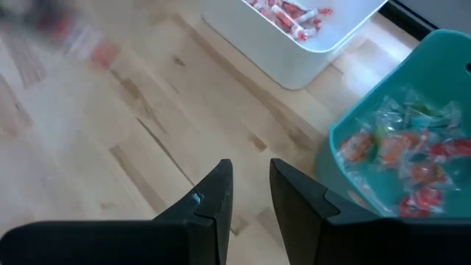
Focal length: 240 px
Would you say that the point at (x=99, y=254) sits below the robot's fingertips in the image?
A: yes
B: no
A
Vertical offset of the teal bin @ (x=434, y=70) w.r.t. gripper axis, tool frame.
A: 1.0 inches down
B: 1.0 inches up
B
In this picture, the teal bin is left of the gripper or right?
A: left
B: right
B
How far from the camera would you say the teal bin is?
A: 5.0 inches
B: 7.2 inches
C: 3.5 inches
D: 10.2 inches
D
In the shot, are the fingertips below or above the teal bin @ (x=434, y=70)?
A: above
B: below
B
